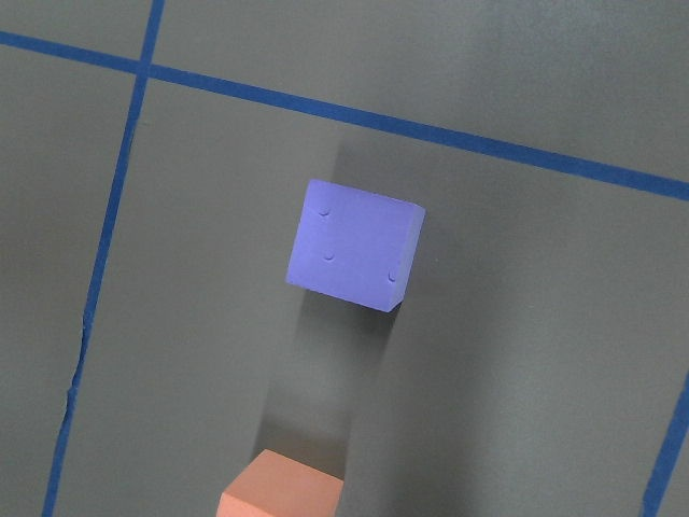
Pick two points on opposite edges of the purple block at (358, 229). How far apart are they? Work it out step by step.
True size: about 6.0 cm
Opposite edges: (341, 299), (368, 191)
Size in the image = sqrt((368 - 341)^2 + (299 - 191)^2) = 111 px
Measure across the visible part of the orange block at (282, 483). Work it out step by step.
True size: about 7.5 cm
Opposite edges: (231, 483), (342, 483)
Size in the image = 342 - 231 = 111 px
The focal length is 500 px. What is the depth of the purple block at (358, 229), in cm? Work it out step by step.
Distance = focal length * true size / size in the image = 500 * 6.0 / 111 = 27.0 cm
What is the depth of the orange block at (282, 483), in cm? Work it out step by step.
Distance = focal length * true size / size in the image = 500 * 7.5 / 111 = 33.8 cm
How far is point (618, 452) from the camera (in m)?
0.29
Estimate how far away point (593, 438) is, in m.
0.30
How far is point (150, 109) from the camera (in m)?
0.36
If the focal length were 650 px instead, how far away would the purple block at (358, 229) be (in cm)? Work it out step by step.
Distance = focal length * true size / size in the image = 650 * 6.0 / 111 = 35.1 cm
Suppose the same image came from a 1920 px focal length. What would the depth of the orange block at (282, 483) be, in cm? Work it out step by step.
Distance = focal length * true size / size in the image = 1920 * 7.5 / 111 = 129.7 cm
